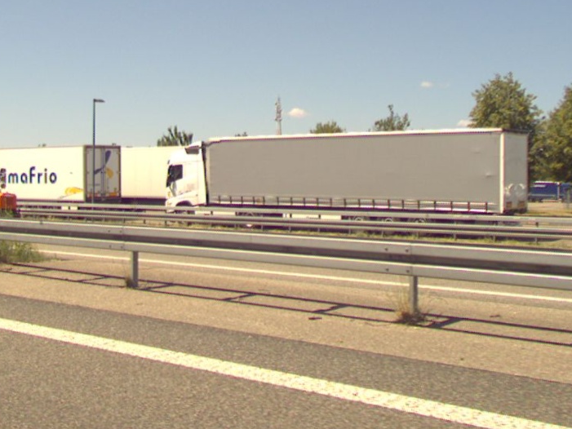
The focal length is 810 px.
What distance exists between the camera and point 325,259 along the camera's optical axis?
334 inches

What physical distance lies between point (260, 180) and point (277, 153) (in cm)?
143

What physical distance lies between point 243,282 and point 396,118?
42.8 metres

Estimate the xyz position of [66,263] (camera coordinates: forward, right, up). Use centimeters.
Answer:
(1370, -376, -83)

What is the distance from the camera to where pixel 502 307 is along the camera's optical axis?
9.58 meters

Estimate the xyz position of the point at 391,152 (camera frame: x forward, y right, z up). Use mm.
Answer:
(32111, 4023, 2376)

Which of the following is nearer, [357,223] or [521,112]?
[357,223]

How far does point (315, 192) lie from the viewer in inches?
1349

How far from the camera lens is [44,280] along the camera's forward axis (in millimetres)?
11224

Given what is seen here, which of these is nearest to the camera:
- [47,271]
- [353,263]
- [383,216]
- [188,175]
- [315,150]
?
[353,263]

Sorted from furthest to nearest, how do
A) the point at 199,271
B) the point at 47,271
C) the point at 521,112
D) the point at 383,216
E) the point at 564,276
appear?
the point at 521,112 → the point at 383,216 → the point at 199,271 → the point at 47,271 → the point at 564,276

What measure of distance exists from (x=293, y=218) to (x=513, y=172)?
9209 mm

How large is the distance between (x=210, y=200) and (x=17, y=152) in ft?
48.1

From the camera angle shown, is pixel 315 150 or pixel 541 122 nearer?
pixel 315 150

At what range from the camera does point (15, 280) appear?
11250 millimetres

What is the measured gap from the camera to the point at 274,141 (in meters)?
35.2

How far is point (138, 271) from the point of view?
12.6 metres

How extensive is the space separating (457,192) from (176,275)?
20.2m

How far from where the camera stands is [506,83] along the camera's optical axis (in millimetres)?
44390

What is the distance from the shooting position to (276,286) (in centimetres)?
1123

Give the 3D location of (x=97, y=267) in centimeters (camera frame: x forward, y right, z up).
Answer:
(1320, -311, -84)

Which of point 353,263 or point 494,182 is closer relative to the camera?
point 353,263

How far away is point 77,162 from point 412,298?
3486 centimetres
